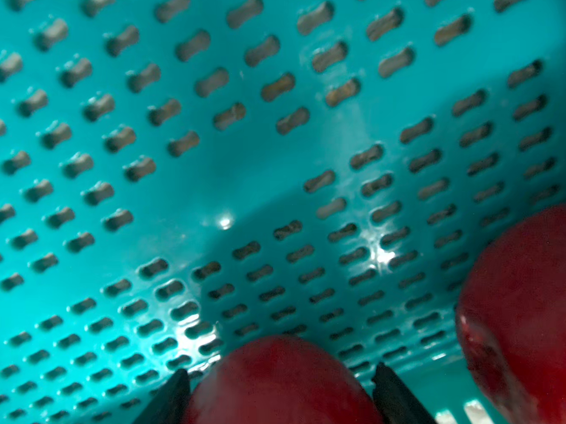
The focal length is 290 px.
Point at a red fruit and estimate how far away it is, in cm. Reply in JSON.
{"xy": [281, 421], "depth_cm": 6.6}
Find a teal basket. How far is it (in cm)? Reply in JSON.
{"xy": [193, 163], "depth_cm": 8.4}
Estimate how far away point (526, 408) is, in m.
0.066
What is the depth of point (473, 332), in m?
0.078
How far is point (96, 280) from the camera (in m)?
0.097
